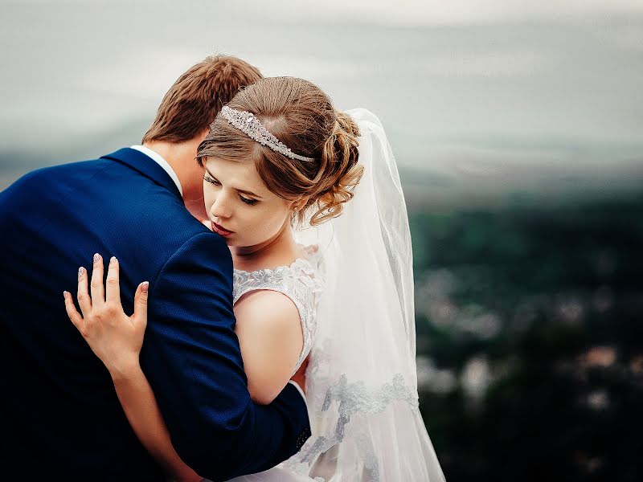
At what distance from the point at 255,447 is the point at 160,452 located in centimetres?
22

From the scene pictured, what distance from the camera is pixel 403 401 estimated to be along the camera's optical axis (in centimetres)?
197

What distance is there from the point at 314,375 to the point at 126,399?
2.06ft

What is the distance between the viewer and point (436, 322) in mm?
3725

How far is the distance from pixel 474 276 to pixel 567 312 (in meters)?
0.52

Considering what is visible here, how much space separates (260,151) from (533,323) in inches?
100

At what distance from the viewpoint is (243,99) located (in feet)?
5.42

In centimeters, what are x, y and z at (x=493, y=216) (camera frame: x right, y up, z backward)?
(90, 13, -364)

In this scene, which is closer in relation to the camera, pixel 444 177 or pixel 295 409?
pixel 295 409

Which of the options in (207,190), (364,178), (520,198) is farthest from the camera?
(520,198)

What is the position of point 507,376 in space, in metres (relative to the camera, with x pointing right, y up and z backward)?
(1.00, -0.73, -3.72)

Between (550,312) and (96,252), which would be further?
(550,312)

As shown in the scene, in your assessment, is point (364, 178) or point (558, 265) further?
point (558, 265)

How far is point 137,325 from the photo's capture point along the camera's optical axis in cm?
139

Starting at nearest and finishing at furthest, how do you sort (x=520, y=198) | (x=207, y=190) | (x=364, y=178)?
(x=207, y=190), (x=364, y=178), (x=520, y=198)

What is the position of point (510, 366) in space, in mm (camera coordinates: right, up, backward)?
(1016, -675, -3711)

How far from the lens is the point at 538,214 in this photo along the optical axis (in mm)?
3613

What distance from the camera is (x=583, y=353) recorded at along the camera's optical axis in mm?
3697

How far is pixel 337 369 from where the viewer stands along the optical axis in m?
1.93

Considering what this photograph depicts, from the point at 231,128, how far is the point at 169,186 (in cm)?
21

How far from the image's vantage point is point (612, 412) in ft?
12.2

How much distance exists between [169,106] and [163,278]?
60 centimetres

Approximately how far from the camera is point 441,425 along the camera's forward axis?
12.5 feet
